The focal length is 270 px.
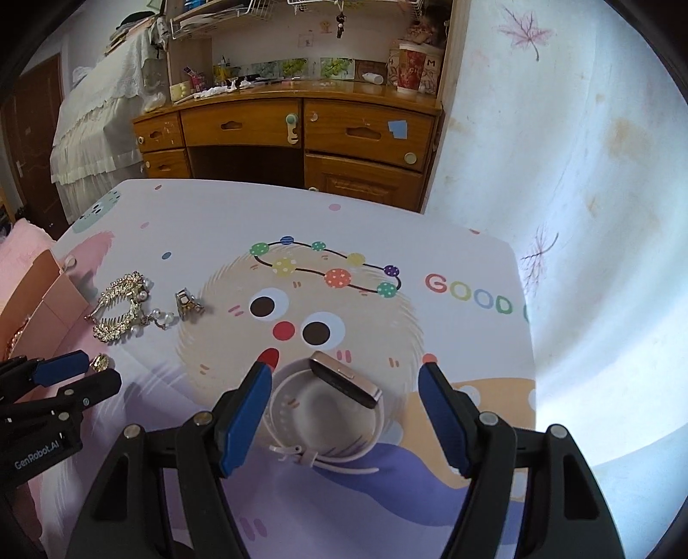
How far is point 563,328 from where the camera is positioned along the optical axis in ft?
0.436

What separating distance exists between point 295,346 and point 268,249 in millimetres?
99

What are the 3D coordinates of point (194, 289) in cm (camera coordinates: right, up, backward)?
(-12.2, 0.6, -18.8)

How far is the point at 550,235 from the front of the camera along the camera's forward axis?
0.548 ft

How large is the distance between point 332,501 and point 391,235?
0.217m

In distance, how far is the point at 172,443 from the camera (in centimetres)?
6.1

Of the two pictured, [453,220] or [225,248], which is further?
[453,220]

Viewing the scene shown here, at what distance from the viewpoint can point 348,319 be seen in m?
0.180

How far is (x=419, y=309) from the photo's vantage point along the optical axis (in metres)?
0.188

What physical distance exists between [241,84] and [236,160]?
29.6cm

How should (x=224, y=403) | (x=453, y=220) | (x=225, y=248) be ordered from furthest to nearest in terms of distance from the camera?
(x=453, y=220) → (x=225, y=248) → (x=224, y=403)

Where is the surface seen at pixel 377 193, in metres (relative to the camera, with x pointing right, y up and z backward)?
(0.089, 0.282, -0.684)

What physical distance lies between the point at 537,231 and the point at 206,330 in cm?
29.5

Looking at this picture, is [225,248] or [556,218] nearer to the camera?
[556,218]

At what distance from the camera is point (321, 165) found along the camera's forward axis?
2.184 ft

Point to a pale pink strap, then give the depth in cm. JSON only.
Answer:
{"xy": [327, 413], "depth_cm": 13.8}

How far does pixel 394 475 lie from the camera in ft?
0.382

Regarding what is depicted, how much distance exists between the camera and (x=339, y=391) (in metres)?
0.143
